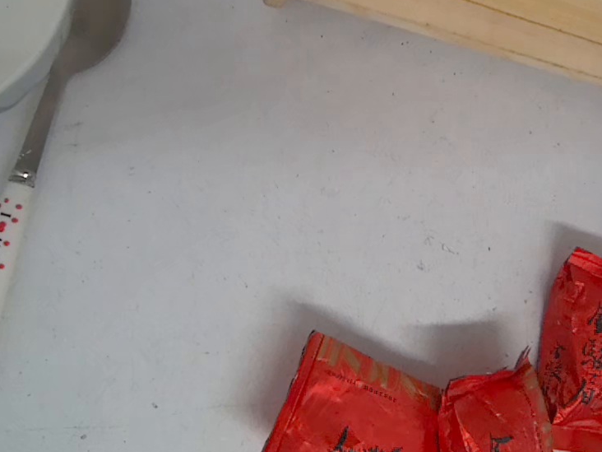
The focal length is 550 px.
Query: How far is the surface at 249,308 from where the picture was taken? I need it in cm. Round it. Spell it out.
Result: Twenty-five centimetres.
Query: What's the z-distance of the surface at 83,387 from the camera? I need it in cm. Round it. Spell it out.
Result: Twenty-three centimetres.
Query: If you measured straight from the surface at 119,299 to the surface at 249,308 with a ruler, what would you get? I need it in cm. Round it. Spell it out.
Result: Five centimetres.
